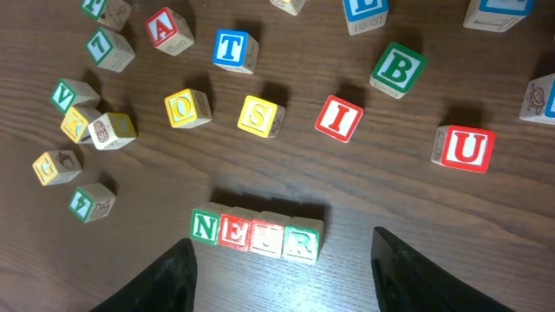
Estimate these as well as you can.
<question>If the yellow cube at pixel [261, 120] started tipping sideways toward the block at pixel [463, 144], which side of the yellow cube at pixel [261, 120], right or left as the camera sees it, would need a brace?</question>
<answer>right</answer>
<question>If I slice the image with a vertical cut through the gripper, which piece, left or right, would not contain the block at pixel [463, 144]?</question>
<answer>left</answer>
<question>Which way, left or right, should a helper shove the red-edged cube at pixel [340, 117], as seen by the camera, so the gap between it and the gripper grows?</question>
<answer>right</answer>
